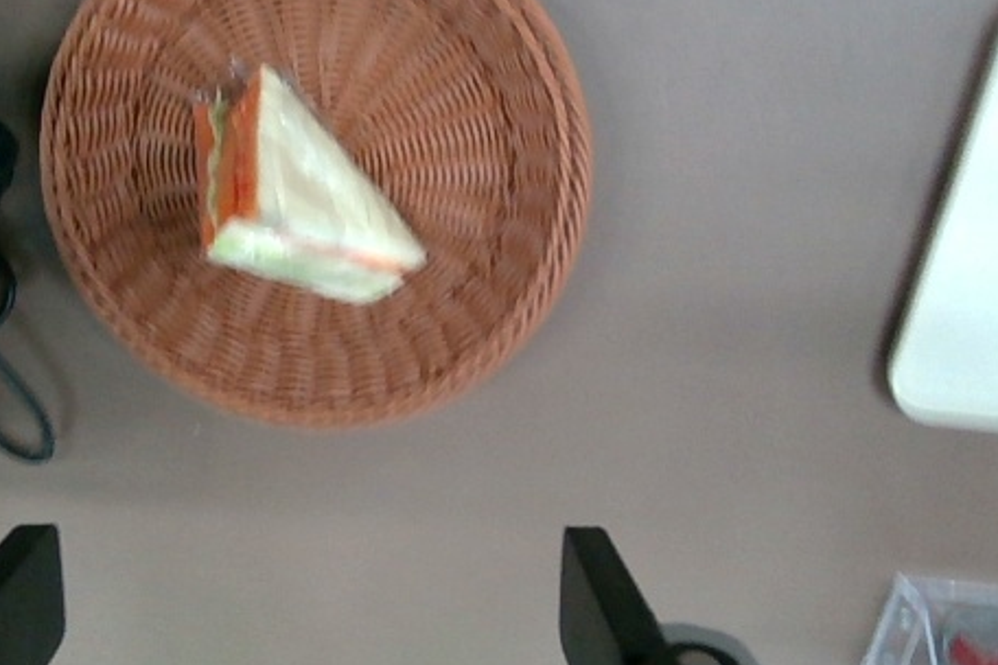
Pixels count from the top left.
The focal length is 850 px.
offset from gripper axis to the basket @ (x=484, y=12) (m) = 0.07 to the right, 0.13 up
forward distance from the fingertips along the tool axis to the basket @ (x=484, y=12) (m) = 0.29
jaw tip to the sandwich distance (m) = 0.26
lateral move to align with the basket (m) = 0.07 to the right
